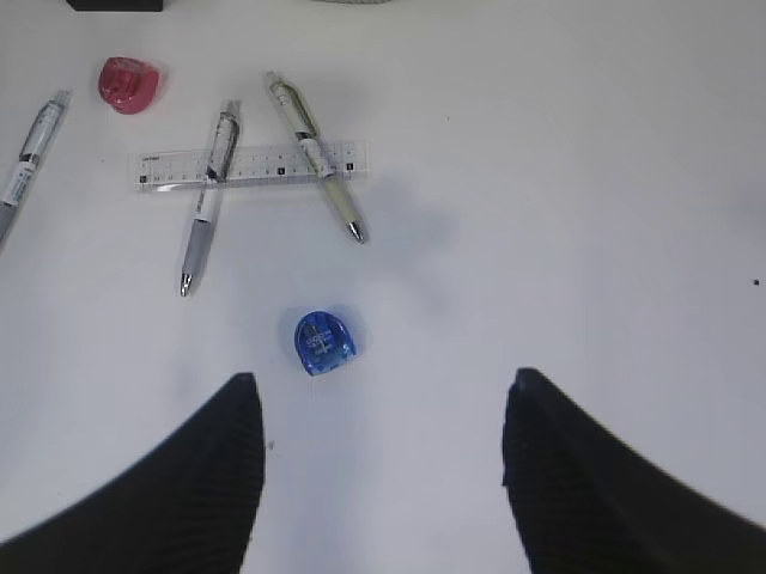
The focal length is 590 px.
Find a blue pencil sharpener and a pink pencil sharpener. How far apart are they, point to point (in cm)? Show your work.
Blue pencil sharpener: at (326, 346), depth ≈ 39.3 cm
Pink pencil sharpener: at (128, 80), depth ≈ 43.4 cm
Difference across the image ≈ 24.1 cm
Depth difference = 43.4 − 39.3 = 4.1 cm
Total distance = √(difference across the image² + depth difference²) = √(24.1² + 4.1²) = 24.4 cm
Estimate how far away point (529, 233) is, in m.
0.416
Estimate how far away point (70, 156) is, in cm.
44.4
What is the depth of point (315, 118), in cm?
43.9
